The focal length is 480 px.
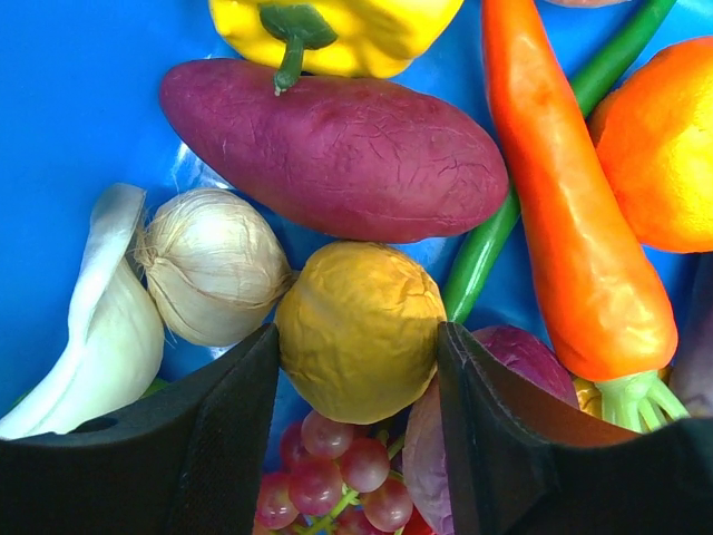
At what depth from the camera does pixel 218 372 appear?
103 millimetres

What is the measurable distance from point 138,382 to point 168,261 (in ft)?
0.116

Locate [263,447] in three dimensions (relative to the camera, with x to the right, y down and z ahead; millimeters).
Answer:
(-22, 42, 114)

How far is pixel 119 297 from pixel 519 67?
13.3 centimetres

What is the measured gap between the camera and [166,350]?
17.5 cm

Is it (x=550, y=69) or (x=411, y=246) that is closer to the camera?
(x=550, y=69)

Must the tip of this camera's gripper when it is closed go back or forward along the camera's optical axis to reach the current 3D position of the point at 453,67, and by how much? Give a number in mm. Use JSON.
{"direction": "forward", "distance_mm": 25}

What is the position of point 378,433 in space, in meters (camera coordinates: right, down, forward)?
(0.008, 0.060, 0.174)

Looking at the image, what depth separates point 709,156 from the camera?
14.1 centimetres

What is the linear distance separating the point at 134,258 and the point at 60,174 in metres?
0.028

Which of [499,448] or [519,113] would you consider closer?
[499,448]

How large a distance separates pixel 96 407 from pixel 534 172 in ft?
0.471

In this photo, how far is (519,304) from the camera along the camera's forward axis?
193 mm

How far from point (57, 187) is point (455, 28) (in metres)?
0.137

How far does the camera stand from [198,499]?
0.243ft

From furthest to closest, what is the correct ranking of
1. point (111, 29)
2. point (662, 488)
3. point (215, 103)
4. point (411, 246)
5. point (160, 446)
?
point (411, 246) → point (215, 103) → point (111, 29) → point (160, 446) → point (662, 488)

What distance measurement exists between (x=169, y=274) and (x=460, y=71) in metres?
0.122

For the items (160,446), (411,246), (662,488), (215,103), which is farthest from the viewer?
(411,246)

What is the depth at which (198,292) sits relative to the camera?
0.140 m

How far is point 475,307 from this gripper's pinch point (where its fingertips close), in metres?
0.063

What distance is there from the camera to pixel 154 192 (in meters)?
0.163

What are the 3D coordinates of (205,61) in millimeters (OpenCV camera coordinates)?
(-46, -63, 150)

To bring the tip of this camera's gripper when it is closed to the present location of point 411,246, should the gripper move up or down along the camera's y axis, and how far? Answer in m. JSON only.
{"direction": "up", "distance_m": 0.028}

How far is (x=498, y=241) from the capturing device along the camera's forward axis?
0.582 ft

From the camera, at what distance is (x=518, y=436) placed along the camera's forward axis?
0.063 meters

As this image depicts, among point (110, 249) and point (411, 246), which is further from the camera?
point (411, 246)

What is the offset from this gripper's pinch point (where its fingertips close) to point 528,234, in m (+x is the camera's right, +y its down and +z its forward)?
(0.058, -0.032, 0.013)
